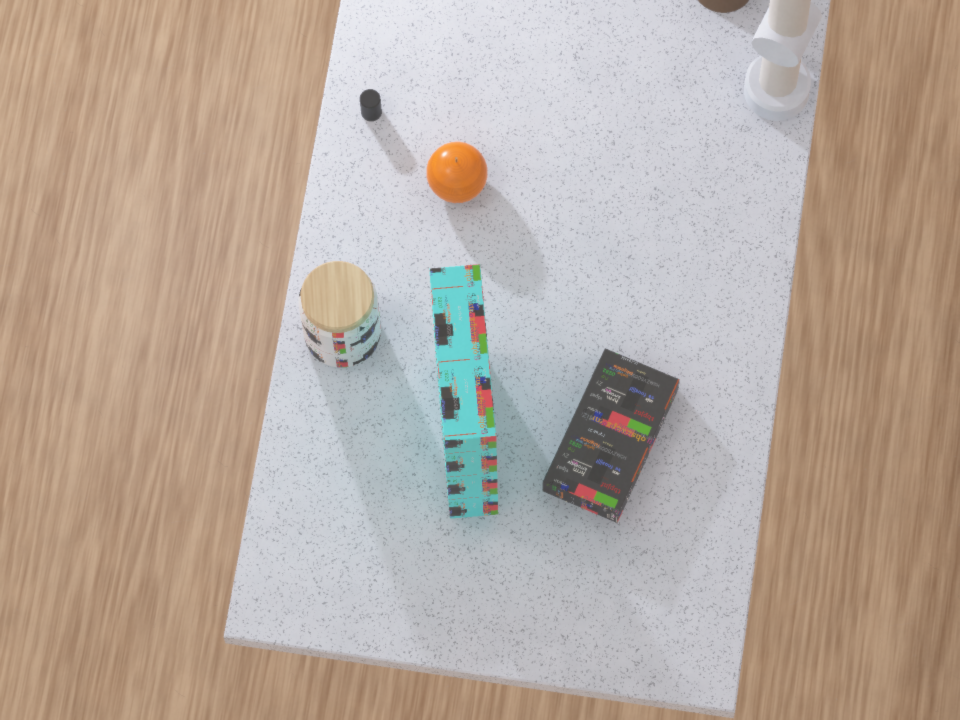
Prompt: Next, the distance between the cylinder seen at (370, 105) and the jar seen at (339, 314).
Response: approx. 29 centimetres

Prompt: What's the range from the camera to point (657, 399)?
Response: approx. 388 centimetres

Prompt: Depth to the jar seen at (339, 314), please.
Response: approx. 383 centimetres

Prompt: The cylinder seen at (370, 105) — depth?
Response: approx. 400 centimetres

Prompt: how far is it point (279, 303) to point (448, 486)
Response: approx. 122 centimetres

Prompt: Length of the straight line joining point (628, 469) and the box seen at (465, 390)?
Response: approx. 30 centimetres

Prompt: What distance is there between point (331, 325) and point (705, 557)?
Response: approx. 48 centimetres

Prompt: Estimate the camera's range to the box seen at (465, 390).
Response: approx. 364 centimetres

